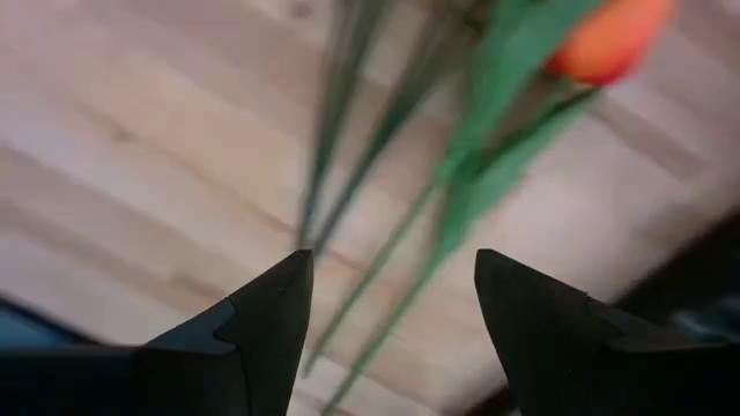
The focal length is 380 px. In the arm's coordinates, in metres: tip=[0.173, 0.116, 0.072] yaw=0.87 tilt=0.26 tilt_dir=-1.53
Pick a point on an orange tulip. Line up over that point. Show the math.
Orange tulip: at (599, 53)
Spot straight below the gripper: (423, 159)
Offset right in the picture ~ 0.058 m
Offset up in the picture ~ 0.051 m
Picture right, in the arm's axes = (cos(yaw), sin(yaw)) = (cos(0.87), sin(0.87)) = (0.645, 0.764)
Picture up, in the arm's axes = (-sin(yaw), cos(yaw)) = (-0.764, 0.645)
Move = offset right * picture right + offset up * picture up = 0.058 * (0.645, 0.764) + 0.051 * (-0.764, 0.645) = (-0.002, 0.077) m
Goal = tip + move = (0.173, 0.116) + (-0.002, 0.077) = (0.171, 0.193) m
Length of the move = sqrt((-0.002)**2 + 0.077**2) = 0.077 m
Lined up already (within 0.02 m)? 0.077 >= 0.02, so no
